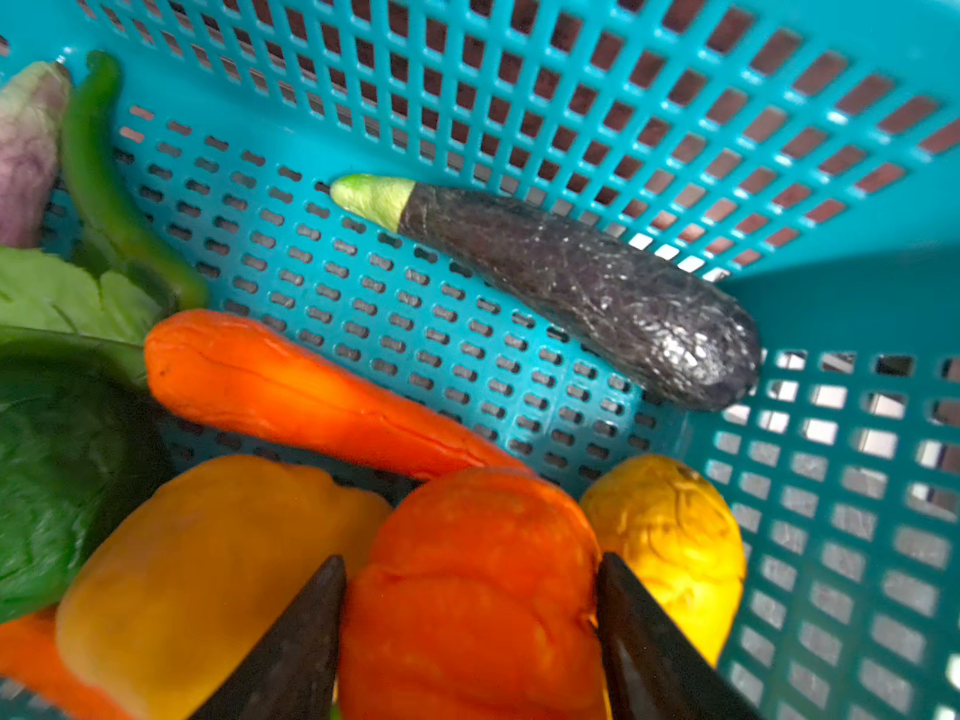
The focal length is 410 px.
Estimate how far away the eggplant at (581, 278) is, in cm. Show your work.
Physical size ~ 12.9 cm
Edges: (423, 183), (755, 383)
Size in the image = sqrt((755 - 423)**2 + (383 - 183)**2) = 388 px
Distance = focal length * physical size / size in the image = 410 * 12.9 / 388 = 13.6 cm
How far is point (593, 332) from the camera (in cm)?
13.7
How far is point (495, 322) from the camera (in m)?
0.163
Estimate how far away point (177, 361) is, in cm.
12.0
